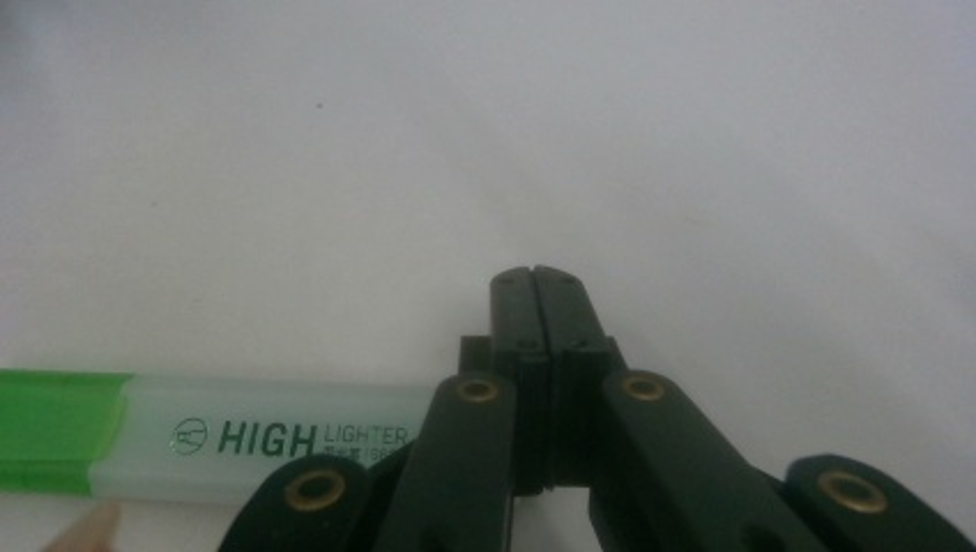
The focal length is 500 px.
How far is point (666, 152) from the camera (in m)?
0.154
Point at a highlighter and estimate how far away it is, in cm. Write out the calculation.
Pixel: (113, 435)
Opposite edges: (211, 502), (216, 378)
Span in the image = √((216 - 211)² + (502 - 378)²) = 124 px
Real span ≈ 2.5 cm
Distance from the camera = focal length × real span / span in the image = 500 × 2.5 / 124 = 10.1 cm
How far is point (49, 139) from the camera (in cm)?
15.3
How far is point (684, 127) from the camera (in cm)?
15.9
